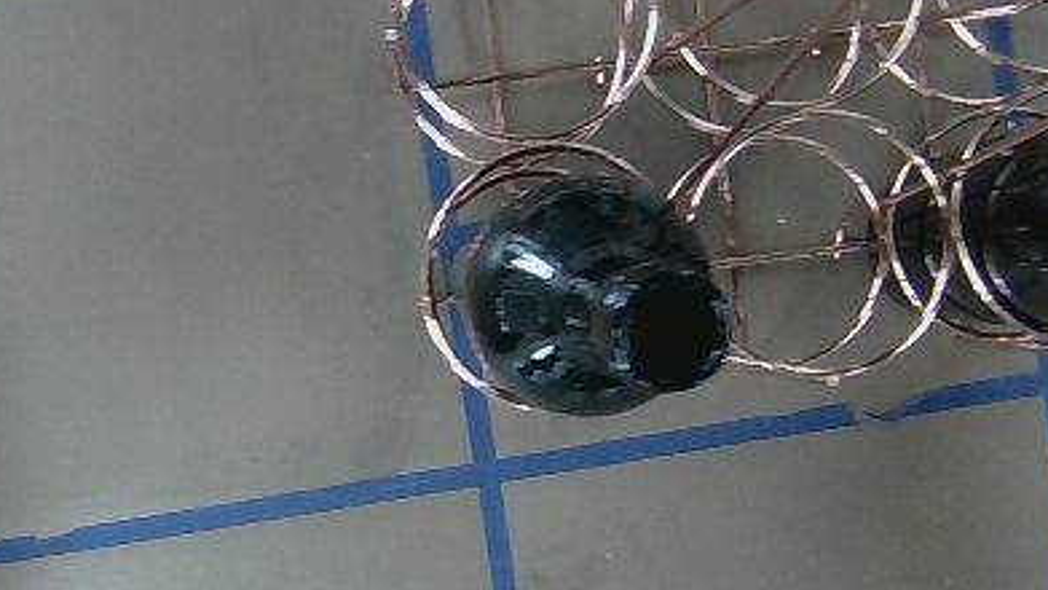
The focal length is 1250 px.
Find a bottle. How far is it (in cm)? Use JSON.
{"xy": [596, 309], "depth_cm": 28.3}
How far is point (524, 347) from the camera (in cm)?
34.8
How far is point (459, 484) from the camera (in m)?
0.519
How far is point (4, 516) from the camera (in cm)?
52.1
